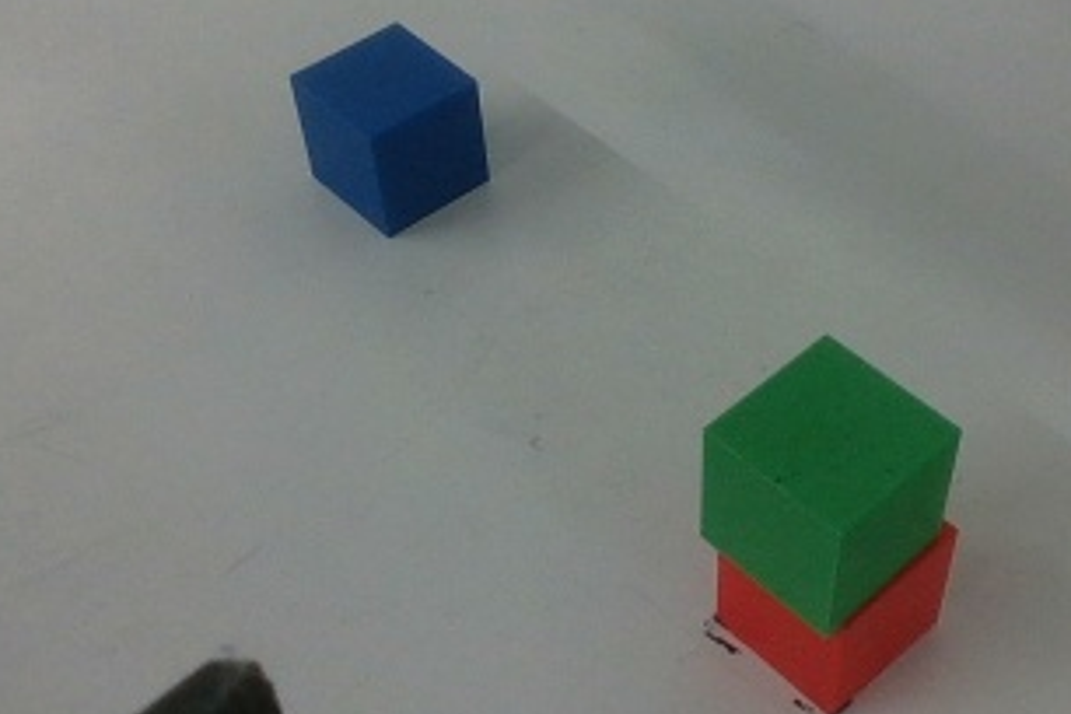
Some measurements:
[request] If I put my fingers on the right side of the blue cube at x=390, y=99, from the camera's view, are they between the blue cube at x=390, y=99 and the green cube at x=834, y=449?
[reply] yes
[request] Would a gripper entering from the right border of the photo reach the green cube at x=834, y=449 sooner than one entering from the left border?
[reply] yes
